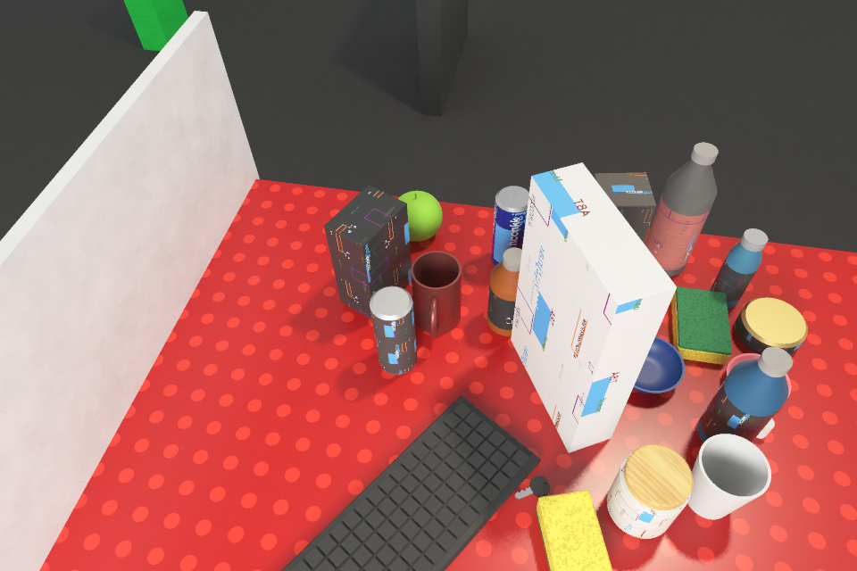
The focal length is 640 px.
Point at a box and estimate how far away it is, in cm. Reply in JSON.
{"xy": [370, 247], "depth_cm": 81.9}
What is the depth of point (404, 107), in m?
2.376
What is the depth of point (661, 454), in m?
0.685
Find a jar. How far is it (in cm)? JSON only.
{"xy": [649, 491], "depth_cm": 66.1}
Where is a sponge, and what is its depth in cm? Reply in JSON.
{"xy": [701, 325], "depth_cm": 87.2}
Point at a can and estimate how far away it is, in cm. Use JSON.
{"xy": [394, 329], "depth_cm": 78.6}
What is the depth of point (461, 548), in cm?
71.5
